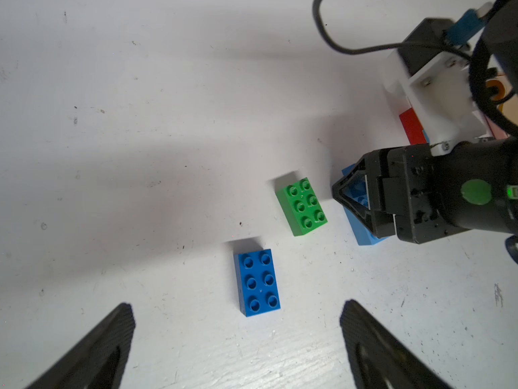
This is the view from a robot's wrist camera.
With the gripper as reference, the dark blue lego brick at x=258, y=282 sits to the right.
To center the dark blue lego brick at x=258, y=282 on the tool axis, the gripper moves 2.0 cm to the right and 7.3 cm down.
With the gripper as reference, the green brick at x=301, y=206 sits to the right.
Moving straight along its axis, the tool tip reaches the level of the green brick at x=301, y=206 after 13.0 cm.
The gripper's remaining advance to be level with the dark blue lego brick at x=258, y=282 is 7.7 cm.
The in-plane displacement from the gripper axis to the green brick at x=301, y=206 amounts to 6.7 cm to the right and 3.4 cm down.
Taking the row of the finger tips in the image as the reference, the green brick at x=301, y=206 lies above it.
